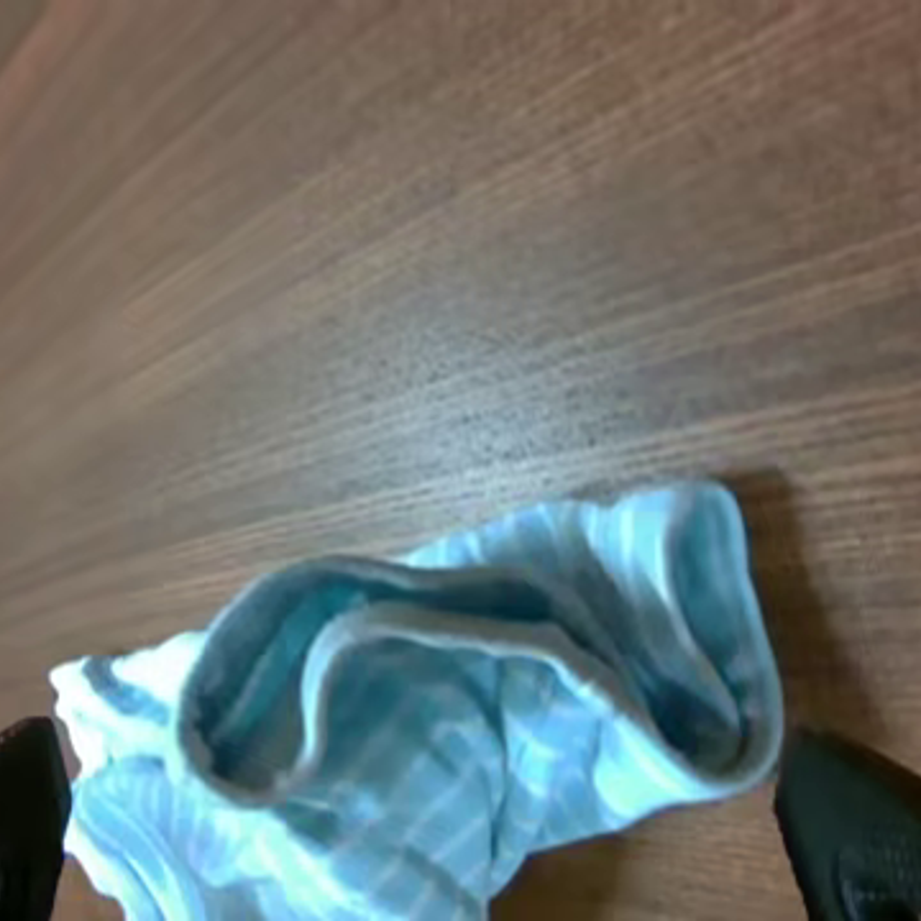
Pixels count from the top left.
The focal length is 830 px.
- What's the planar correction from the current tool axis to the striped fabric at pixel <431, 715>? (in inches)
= 0.1 left, 1.8 down
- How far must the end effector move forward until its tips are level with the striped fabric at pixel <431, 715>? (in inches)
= 2.3
